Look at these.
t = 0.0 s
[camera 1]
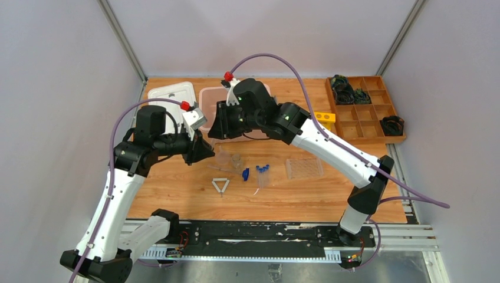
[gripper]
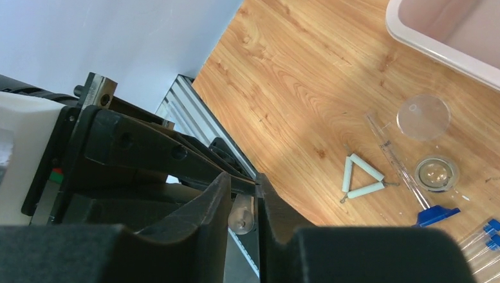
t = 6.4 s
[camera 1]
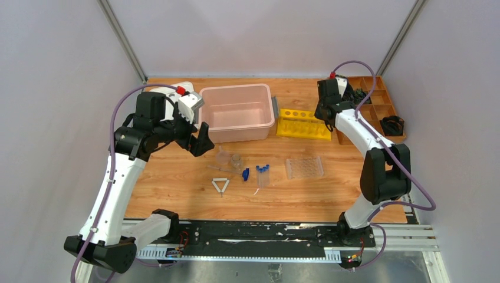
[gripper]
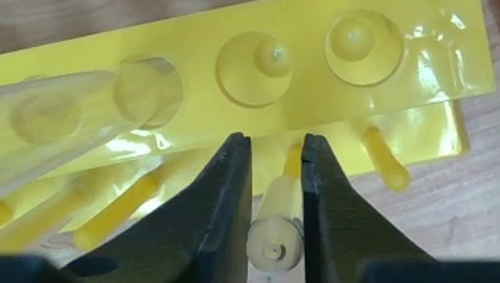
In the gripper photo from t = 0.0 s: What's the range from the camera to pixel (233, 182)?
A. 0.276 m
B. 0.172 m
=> B
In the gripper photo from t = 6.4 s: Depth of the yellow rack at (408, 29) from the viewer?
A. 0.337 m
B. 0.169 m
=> B
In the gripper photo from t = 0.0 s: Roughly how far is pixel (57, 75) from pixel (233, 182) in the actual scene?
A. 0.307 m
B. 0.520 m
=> B
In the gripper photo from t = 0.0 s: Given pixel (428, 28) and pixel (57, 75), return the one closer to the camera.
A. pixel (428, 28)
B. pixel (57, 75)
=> A
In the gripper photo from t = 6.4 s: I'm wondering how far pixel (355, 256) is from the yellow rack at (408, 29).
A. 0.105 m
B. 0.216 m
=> A
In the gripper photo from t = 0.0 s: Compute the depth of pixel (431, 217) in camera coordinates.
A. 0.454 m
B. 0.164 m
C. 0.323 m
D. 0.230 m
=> C
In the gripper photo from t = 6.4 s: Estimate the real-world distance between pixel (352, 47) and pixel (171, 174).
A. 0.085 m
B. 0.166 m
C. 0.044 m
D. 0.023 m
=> A
